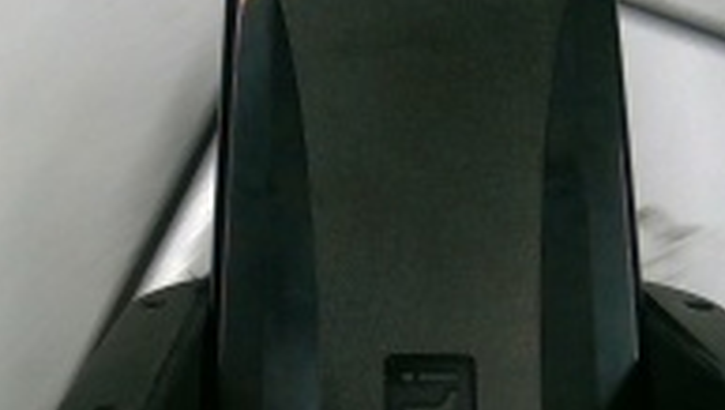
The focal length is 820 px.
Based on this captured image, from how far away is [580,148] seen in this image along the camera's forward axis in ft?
0.285

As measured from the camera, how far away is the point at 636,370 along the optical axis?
0.079 meters

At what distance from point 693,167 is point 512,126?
53 millimetres

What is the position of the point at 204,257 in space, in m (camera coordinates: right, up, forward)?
(-0.025, -0.008, 0.126)

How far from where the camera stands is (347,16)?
0.298ft

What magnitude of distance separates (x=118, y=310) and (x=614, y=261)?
0.077 metres

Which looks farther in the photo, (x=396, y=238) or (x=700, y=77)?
(x=700, y=77)

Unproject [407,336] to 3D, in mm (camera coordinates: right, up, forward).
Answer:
(4, -13, 79)

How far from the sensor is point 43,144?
0.450ft

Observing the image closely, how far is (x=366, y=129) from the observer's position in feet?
0.285

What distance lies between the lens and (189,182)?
130 mm

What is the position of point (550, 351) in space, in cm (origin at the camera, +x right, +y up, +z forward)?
(1.8, -1.5, 7.9)

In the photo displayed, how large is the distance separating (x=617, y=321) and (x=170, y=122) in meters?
0.084

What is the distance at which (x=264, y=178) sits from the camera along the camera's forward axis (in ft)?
0.278

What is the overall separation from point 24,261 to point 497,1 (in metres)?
0.086

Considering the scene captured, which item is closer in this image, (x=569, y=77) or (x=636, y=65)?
(x=569, y=77)

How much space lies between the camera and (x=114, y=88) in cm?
14.0

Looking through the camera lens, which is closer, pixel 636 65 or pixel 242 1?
pixel 242 1

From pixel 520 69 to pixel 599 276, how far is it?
2.4cm

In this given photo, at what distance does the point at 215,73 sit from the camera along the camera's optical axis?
0.140 metres
